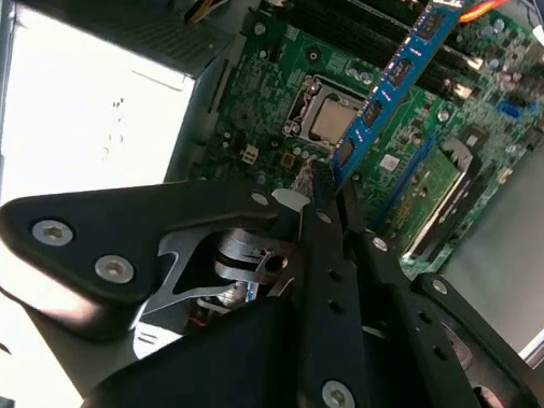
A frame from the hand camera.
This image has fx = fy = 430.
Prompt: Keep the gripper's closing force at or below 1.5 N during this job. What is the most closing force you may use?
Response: 1.5 N

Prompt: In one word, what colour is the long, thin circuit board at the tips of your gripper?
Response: Blue

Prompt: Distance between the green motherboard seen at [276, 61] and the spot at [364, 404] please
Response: ~28.9 cm

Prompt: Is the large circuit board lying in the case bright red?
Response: No, it's green.

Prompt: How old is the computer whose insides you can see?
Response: Can't tell from the photo.

